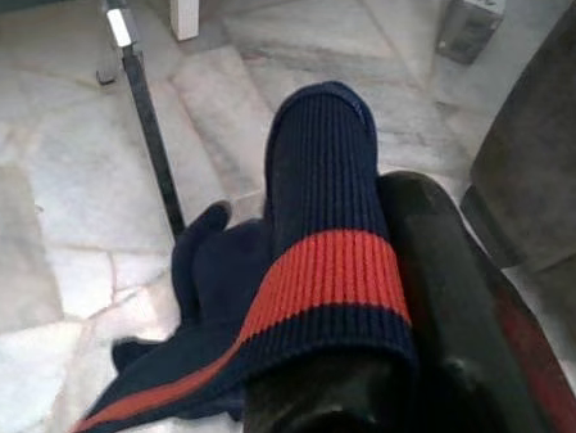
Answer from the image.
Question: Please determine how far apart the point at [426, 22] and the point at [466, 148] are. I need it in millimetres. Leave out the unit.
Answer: 297

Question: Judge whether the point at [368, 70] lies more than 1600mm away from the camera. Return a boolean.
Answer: false

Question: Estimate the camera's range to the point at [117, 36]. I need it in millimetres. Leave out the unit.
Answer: 491

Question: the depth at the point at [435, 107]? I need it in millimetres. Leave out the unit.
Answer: 957

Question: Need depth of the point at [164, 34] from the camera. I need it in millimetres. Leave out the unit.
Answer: 930

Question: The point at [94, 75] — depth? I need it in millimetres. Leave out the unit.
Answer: 873

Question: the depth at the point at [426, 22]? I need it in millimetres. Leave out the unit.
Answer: 1045

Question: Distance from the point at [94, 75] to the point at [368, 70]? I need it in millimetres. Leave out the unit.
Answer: 491

